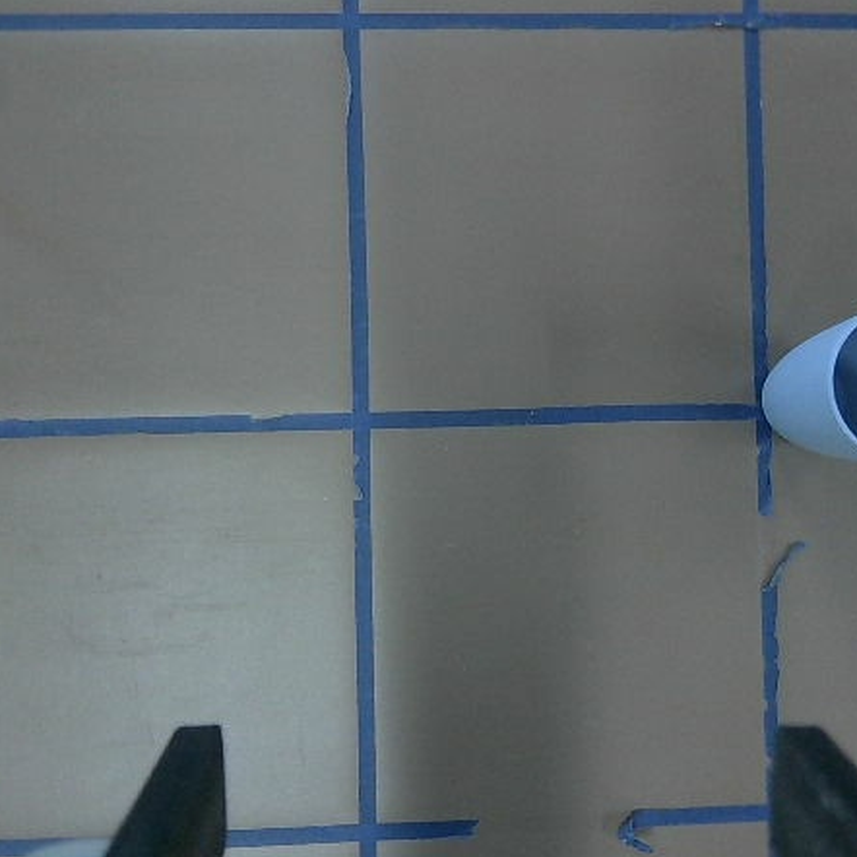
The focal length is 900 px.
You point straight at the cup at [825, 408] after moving 7.3 inches right and 1.4 inches up.
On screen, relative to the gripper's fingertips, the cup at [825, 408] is higher.
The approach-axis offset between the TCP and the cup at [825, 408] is 11.2 inches.
